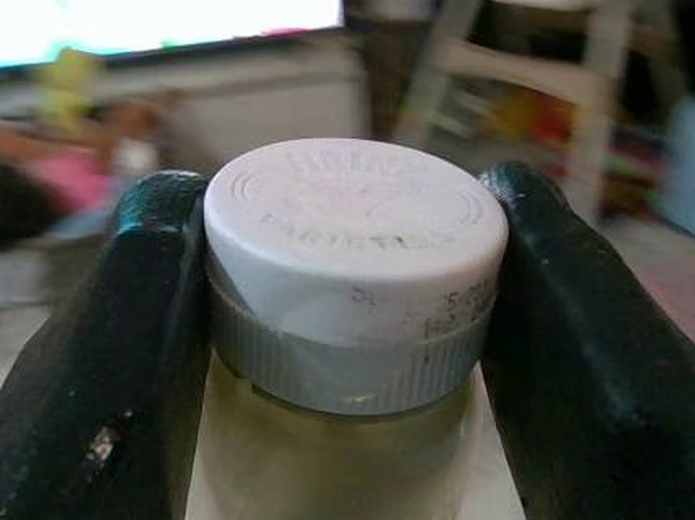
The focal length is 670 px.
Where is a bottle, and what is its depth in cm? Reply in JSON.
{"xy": [354, 251], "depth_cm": 7.0}
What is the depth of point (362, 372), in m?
0.069
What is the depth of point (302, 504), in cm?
8.0
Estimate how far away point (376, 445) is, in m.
0.074
